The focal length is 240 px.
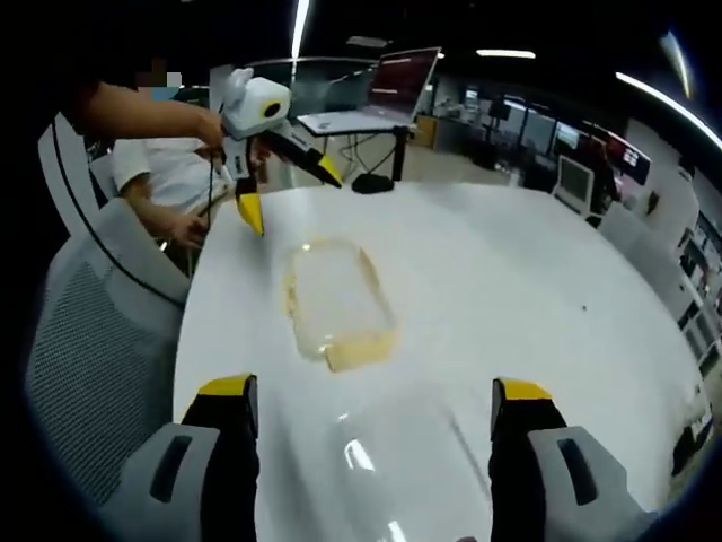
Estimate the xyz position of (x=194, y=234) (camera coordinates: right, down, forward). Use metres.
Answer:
(-0.443, -0.100, 0.475)

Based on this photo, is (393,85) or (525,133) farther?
(525,133)

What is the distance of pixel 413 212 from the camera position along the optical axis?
45.4 cm

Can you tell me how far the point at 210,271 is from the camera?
288mm

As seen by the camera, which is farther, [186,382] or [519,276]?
[519,276]

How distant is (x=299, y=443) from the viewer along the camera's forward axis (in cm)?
15.2

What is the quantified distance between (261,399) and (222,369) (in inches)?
2.09

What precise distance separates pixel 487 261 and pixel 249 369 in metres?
0.362

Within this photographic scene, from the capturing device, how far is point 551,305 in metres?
0.287

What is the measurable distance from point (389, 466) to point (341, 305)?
0.176 metres

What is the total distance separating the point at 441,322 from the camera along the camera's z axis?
0.847 feet

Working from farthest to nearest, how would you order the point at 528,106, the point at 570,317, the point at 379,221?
the point at 528,106 > the point at 379,221 > the point at 570,317

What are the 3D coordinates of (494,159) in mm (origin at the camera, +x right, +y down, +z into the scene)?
(2387, -2203, 3782)

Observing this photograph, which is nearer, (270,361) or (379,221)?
(270,361)

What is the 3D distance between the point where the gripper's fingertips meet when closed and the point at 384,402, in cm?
8.2

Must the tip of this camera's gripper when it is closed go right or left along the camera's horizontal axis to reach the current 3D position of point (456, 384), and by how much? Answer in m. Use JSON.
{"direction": "right", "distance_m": 0.071}

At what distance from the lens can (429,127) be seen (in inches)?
162.06

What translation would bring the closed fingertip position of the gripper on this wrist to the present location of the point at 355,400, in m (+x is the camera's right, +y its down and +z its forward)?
(-0.024, 0.054, 0.059)

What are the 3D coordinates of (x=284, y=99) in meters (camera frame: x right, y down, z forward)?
(-0.098, -0.199, 0.207)

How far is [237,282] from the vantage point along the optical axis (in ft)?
0.914

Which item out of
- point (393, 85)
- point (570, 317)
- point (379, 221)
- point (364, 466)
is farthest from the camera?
point (393, 85)

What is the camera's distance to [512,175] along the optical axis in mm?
3621

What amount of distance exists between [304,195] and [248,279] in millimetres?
266

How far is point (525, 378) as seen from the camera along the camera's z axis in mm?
202

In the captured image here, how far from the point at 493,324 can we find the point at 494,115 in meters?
4.901

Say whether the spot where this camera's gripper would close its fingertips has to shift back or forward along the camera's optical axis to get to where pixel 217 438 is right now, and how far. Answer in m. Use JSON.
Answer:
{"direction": "back", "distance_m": 0.075}

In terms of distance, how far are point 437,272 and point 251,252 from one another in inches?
10.78
